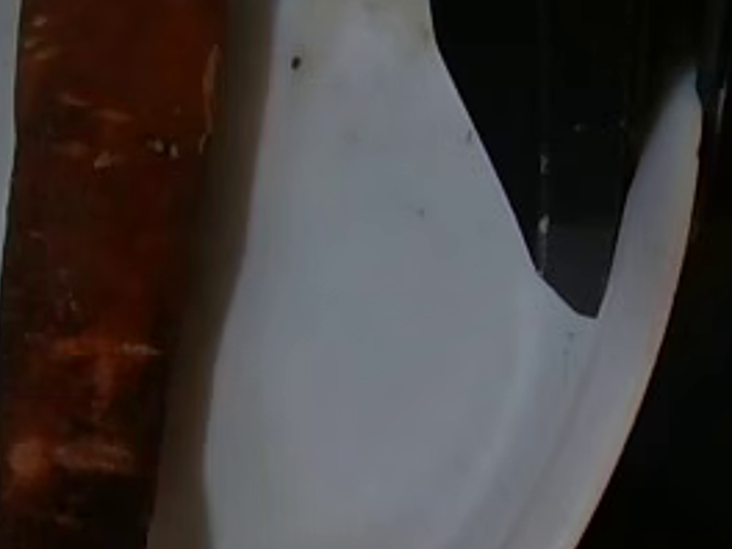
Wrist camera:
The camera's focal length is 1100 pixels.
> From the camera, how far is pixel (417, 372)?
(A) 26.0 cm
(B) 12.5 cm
(B) 12.5 cm
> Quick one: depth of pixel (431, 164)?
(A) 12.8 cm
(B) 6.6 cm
(A) 12.8 cm
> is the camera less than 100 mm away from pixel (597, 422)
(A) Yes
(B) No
(A) Yes
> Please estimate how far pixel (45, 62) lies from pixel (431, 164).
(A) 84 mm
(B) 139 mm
(A) 84 mm
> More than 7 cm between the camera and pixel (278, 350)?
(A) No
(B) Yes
(B) Yes
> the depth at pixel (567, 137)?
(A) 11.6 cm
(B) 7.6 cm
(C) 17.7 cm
(B) 7.6 cm
